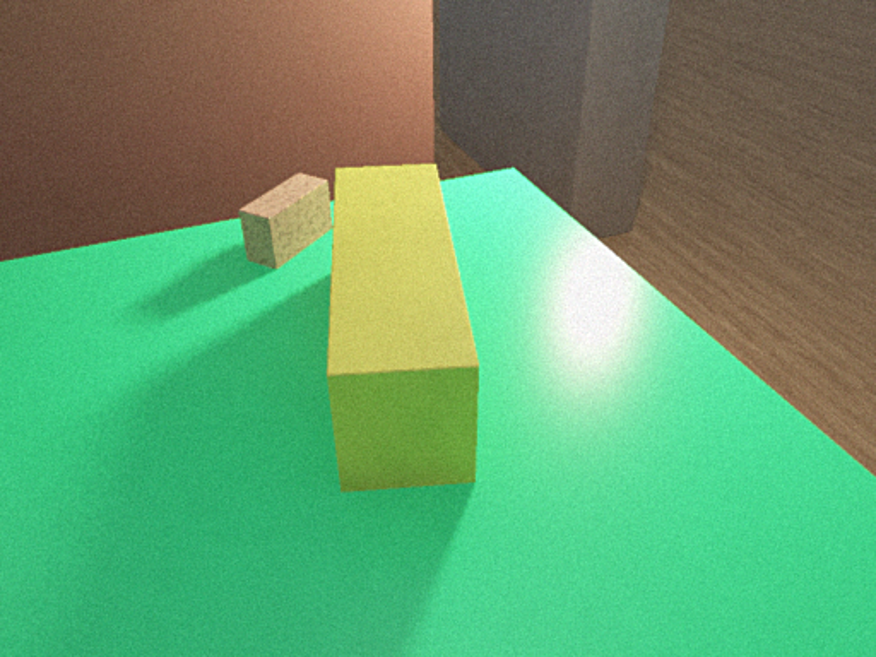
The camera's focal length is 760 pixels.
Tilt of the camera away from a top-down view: 54 degrees
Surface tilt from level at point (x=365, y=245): 0 degrees
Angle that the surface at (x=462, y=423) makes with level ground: 90 degrees
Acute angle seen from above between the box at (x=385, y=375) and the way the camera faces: 5 degrees
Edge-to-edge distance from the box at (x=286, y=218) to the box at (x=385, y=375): 0.046 m
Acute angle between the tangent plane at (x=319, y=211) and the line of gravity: 0 degrees
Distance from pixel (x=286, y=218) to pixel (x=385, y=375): 0.283 m
